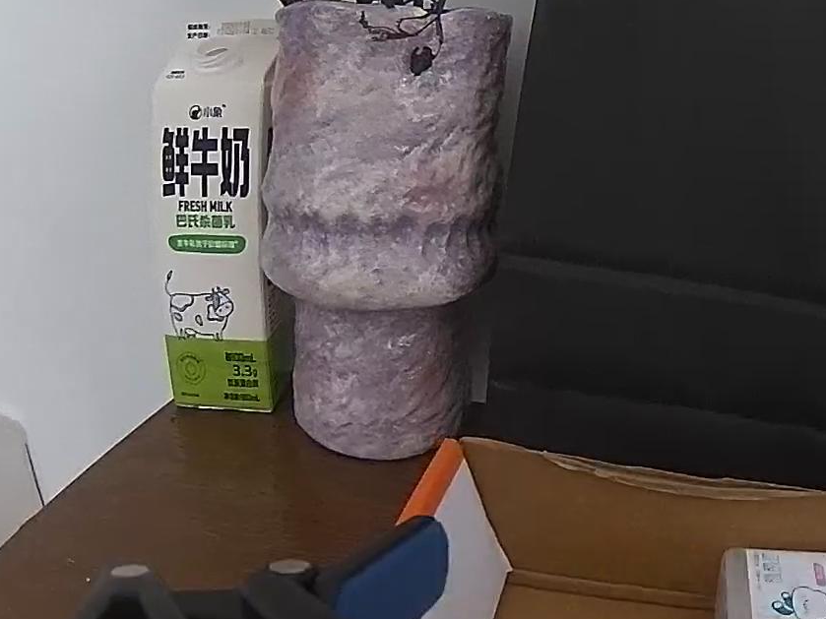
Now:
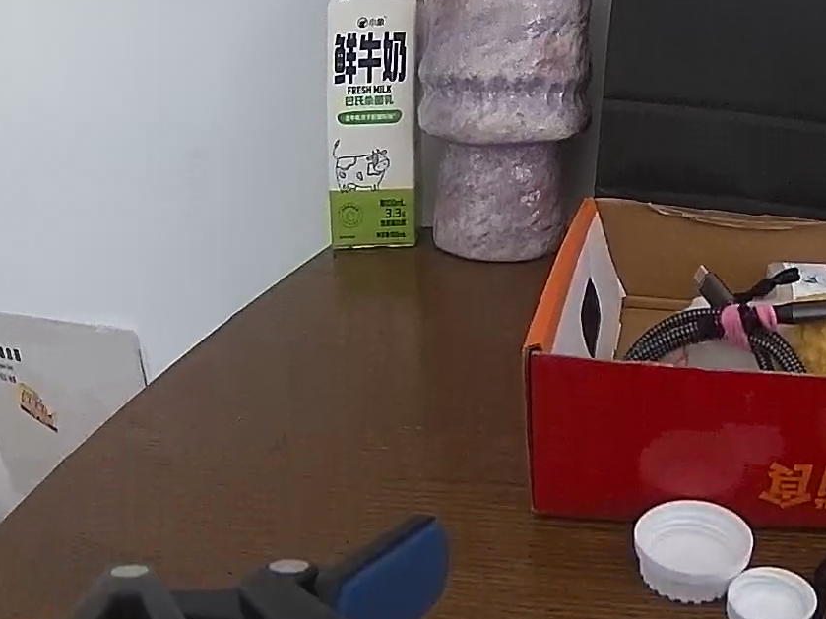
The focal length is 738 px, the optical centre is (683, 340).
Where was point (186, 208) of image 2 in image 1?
[57, 300]
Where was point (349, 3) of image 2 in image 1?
[181, 83]
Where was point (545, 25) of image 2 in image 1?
[419, 135]
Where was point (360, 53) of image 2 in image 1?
[193, 155]
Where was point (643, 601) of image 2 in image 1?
out of view
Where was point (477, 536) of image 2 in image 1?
out of view
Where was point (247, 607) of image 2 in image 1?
on the gripper
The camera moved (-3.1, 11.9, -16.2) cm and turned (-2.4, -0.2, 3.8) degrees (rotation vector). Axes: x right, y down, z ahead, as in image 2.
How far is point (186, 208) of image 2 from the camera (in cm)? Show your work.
Same point in image 1: (57, 300)
Lens distortion: too large to triangulate
Depth ≈ 63.3 cm
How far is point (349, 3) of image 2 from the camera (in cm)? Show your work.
Same point in image 1: (181, 83)
Lens distortion: too large to triangulate
Depth ≈ 47.2 cm
